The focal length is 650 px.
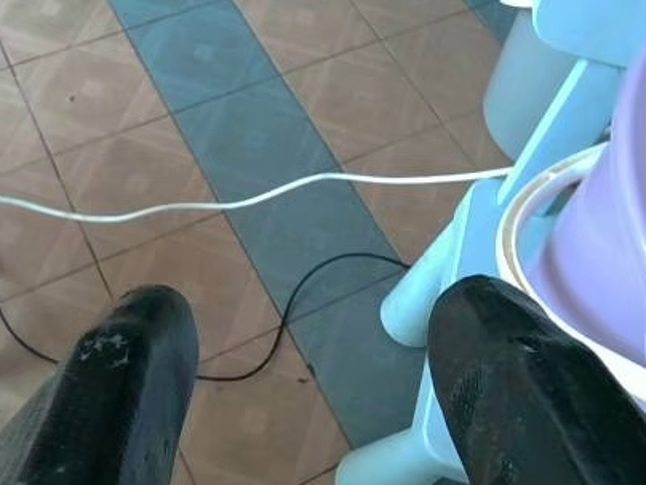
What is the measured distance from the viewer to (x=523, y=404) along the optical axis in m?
0.071

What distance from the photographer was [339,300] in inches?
35.42

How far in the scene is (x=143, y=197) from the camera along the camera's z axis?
92.9 centimetres

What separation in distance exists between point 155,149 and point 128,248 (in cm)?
16.5

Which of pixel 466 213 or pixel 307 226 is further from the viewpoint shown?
pixel 307 226

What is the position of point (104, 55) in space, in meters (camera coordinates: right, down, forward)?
(-0.348, -0.298, 1.023)

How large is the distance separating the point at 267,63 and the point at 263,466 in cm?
62.4

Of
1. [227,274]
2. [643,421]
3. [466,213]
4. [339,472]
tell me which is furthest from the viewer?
[227,274]

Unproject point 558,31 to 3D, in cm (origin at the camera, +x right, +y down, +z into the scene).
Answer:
(16.2, -14.5, 46.7)

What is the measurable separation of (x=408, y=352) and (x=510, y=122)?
0.394 meters

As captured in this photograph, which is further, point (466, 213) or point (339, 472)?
point (339, 472)

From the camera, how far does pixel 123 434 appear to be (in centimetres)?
6.1

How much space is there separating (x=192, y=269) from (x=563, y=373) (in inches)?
33.40

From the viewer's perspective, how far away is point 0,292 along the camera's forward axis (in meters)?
0.846

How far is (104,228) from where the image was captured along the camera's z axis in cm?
90.4

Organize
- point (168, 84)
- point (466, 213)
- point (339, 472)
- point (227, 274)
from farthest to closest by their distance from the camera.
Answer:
1. point (168, 84)
2. point (227, 274)
3. point (339, 472)
4. point (466, 213)

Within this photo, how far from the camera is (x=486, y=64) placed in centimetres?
110.4

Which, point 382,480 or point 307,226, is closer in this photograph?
point 382,480

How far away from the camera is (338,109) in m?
1.027

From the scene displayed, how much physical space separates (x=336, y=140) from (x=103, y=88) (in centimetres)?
37.1

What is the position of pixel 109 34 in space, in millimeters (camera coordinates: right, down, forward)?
(-346, -336, 1042)

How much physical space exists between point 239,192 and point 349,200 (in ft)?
0.533

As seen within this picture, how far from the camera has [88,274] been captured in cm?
87.3
